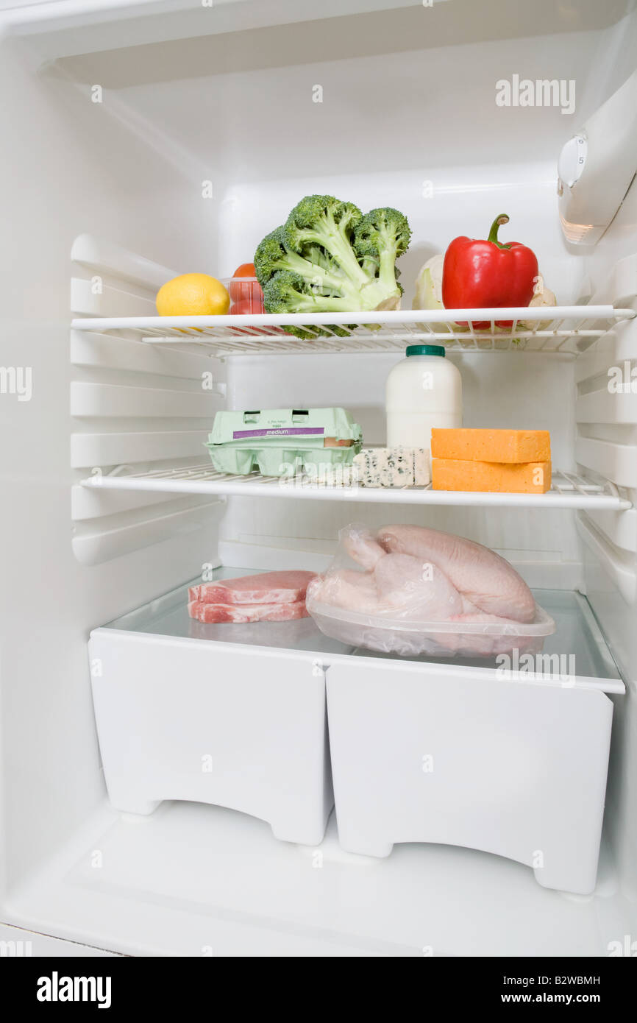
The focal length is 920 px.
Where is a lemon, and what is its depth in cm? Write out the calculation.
Location: (193, 296)
Edges: (157, 296), (229, 296)
Apparent size = 229 − 157 = 72 px
Real size ≈ 7.0 cm
Depth = focal length × real size ÷ apparent size = 920 × 7.0 ÷ 72 = 89.4 cm
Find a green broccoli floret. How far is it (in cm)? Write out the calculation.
Location: (332, 259)
Edges: (257, 273), (408, 243)
Apparent size = √((408 − 257)² + (273 − 243)²) = 154 px
Real size ≈ 14.6 cm
Depth = focal length × real size ÷ apparent size = 920 × 14.6 ÷ 154 = 87.2 cm
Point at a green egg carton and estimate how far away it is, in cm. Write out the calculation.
Location: (283, 441)
Edges: (206, 445), (361, 435)
Apparent size = √((361 − 206)² + (445 − 435)²) = 155 px
Real size ≈ 15.8 cm
Depth = focal length × real size ÷ apparent size = 920 × 15.8 ÷ 155 = 93.8 cm
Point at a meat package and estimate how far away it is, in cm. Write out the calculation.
Location: (425, 597)
Edges: (313, 580), (552, 619)
Apparent size = √((552 − 313)² + (619 − 580)²) = 242 px
Real size ≈ 22.2 cm
Depth = focal length × real size ÷ apparent size = 920 × 22.2 ÷ 242 = 84.4 cm
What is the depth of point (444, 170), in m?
1.033
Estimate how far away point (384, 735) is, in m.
0.814
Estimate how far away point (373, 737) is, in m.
0.818
